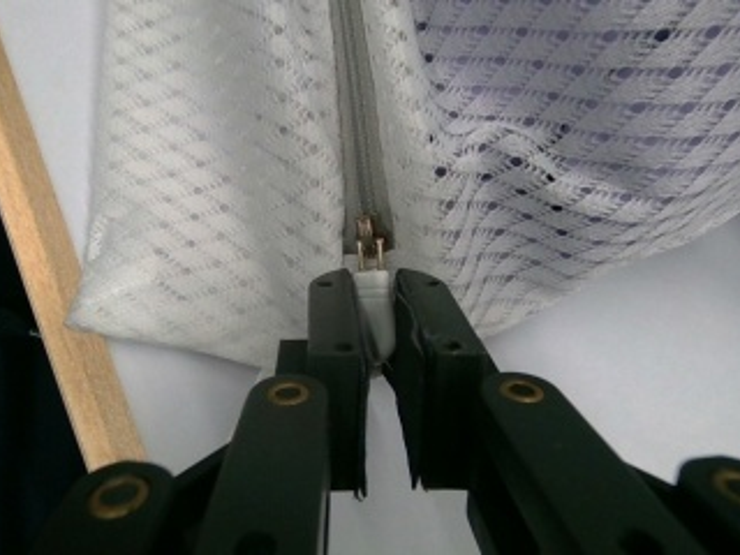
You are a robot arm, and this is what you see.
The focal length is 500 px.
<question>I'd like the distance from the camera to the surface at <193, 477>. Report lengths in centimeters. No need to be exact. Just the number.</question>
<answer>6</answer>
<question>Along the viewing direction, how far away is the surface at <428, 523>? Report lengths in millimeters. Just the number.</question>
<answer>122</answer>
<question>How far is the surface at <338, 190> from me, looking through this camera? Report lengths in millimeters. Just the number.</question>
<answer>101</answer>
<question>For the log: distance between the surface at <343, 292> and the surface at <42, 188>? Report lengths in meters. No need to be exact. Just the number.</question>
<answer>0.08</answer>
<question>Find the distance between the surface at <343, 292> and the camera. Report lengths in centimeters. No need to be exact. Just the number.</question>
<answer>9</answer>
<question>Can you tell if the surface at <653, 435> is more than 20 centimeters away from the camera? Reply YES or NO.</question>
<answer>NO</answer>
